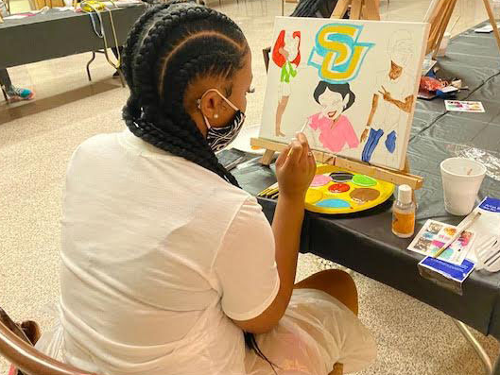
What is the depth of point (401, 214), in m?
1.003
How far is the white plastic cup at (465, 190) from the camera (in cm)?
106.0
